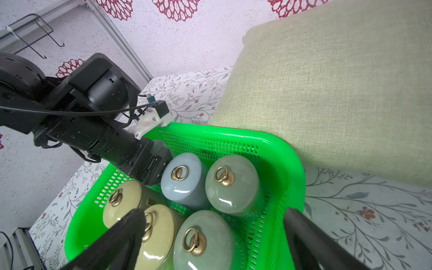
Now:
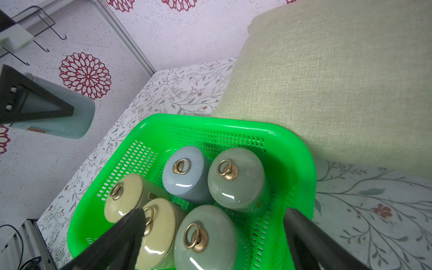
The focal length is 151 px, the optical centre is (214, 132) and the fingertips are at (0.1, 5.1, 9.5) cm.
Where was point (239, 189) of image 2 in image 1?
[235, 195]
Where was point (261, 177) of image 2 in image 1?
[256, 183]
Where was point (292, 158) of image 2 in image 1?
[283, 164]
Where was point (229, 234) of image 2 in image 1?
[226, 238]
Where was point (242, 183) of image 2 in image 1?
[238, 189]
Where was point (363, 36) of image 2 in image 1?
[345, 54]
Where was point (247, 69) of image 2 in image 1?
[242, 81]
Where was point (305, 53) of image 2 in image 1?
[295, 67]
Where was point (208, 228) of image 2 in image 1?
[206, 233]
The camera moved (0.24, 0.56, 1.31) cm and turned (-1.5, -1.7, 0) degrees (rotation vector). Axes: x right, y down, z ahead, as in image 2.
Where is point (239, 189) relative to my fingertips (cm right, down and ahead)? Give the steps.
Match in image 1: (235, 195)
Lens distortion: small
Without the rotation = (235, 195) rotated by (1.5, 1.7, 0) degrees = (239, 191)
Shift in y = 191 - 189 = 2 px, too small to triangulate
Depth by eye ~ 18.8 cm
Right of the camera ~ 3.2 cm
Down from the camera ~ 6.7 cm
Offset = (right, down, depth) - fingertips = (3.2, 6.7, 18.8) - (0.1, 5.1, 9.5) = (3.1, 1.6, 9.3) cm
Would closing now pinch that exact spot? no
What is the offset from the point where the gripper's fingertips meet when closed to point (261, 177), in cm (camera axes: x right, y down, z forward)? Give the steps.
Match in image 1: (256, 183)
Lens distortion: small
Without the rotation = (256, 183) rotated by (1.5, 1.7, 0) degrees = (260, 179)
Shift in y = 179 - 177 = 2 px, too small to triangulate
Depth by eye ~ 19.2 cm
Right of the camera ~ 6.1 cm
Down from the camera ~ 5.4 cm
Offset = (right, down, depth) - fingertips = (6.1, 5.4, 19.2) - (0.1, 5.1, 9.5) = (6.0, 0.3, 9.7) cm
Would closing now pinch that exact spot? no
